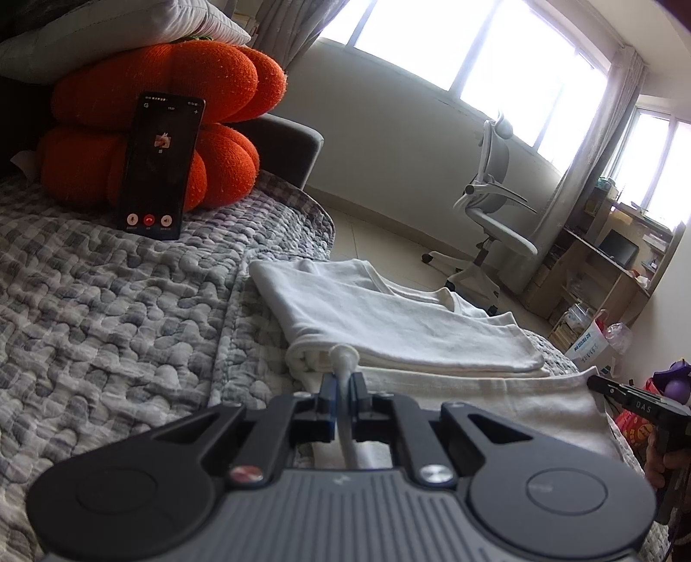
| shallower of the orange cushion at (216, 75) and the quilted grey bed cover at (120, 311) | The quilted grey bed cover |
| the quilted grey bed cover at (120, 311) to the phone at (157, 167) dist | 168 millimeters |
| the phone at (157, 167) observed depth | 279 millimeters |
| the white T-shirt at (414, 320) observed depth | 326 millimeters |
